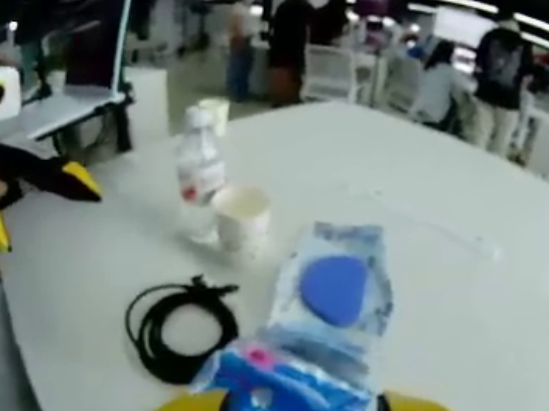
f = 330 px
### How wide does the hand have to open to take the paper cup at column 242, row 207, in centimeters?
5.6

### What's the range from the camera to the paper cup at column 242, row 207, in centimeters?
36.5

